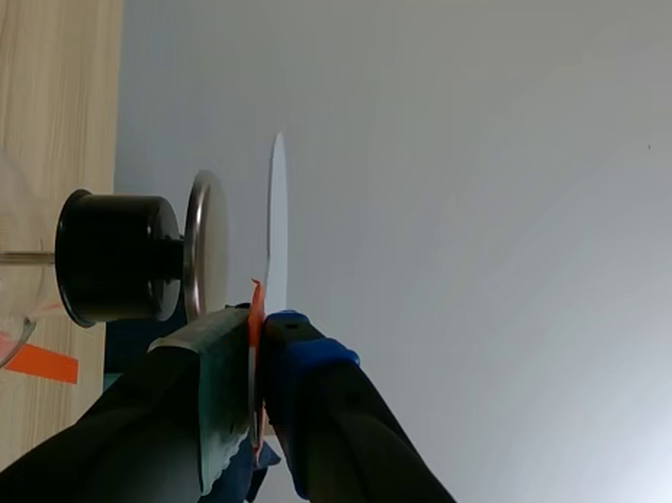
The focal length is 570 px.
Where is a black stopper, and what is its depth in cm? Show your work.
Pixel: (118, 241)
Opposite edges: (119, 196), (119, 319)
Span in the image = 319 - 196 = 123 px
Actual span ≈ 3.4 cm
Depth = focal length × actual span / span in the image = 570 × 3.4 / 123 = 15.8 cm
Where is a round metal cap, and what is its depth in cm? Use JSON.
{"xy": [208, 218], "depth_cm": 15.4}
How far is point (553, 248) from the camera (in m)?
0.985
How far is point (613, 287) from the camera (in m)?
1.030
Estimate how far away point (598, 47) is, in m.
0.806
